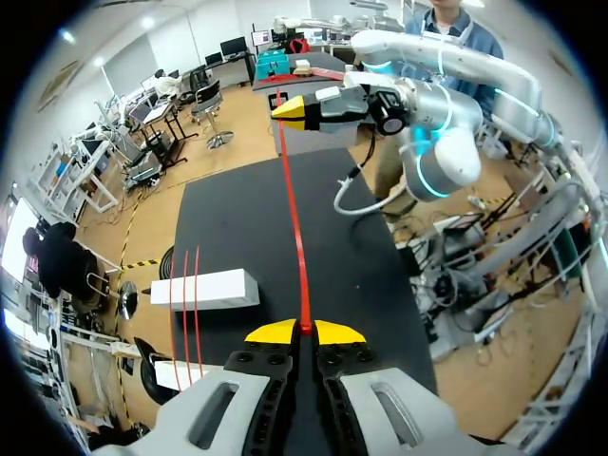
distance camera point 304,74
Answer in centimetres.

127.6 cm

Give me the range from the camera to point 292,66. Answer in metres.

1.370 m

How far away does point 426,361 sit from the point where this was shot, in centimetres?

37.6 cm

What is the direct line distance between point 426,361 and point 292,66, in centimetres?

216.7 cm

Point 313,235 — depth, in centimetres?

57.2 cm

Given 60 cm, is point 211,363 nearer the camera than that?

yes

